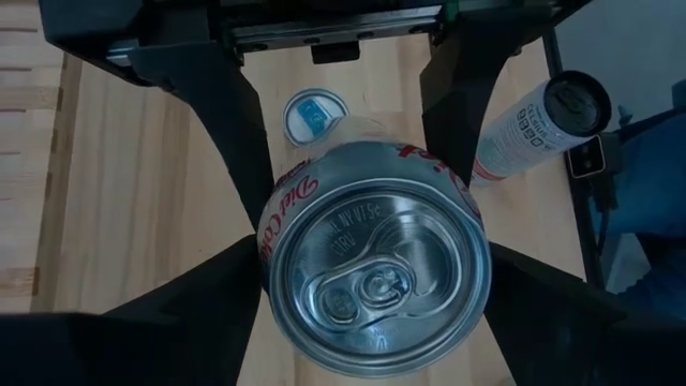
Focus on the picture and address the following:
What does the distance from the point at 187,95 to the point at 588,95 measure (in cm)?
29.0

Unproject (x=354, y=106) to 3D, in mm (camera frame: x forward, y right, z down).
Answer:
(413, 11, -107)

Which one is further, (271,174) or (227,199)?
(227,199)

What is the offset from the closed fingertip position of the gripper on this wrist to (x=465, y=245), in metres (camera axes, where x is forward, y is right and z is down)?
(-0.023, 0.020, -0.007)

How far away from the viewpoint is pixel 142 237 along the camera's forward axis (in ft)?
1.163

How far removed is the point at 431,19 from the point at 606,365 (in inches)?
4.57

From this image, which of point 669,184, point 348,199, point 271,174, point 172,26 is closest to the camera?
point 348,199

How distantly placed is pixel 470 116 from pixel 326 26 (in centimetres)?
6.1

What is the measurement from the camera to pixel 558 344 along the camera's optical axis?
0.240 feet

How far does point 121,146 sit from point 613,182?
0.542 m

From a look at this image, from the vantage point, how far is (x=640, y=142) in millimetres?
378

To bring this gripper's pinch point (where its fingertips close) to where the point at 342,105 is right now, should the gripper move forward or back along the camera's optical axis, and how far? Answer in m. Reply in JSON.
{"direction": "forward", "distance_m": 0.156}

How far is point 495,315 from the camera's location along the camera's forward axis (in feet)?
0.314

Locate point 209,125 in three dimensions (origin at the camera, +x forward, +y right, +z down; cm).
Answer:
(11.8, -4.6, -2.4)

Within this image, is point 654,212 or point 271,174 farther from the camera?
point 654,212

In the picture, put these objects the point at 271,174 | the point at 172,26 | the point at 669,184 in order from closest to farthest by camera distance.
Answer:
the point at 172,26, the point at 271,174, the point at 669,184

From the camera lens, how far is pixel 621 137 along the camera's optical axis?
396 millimetres

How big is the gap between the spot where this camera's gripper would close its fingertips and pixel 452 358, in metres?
0.315

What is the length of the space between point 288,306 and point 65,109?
220 mm

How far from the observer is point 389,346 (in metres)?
0.089

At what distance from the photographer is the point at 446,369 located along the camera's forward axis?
36.2cm

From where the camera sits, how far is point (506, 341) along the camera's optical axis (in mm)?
91

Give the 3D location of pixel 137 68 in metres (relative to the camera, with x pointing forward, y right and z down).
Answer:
(0.111, -0.067, -0.042)

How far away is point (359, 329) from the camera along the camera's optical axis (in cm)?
8.8

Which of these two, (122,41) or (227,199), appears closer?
(122,41)

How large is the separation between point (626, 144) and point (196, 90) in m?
0.456

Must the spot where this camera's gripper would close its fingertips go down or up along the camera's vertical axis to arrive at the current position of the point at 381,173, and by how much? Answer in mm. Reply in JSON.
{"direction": "up", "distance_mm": 25}
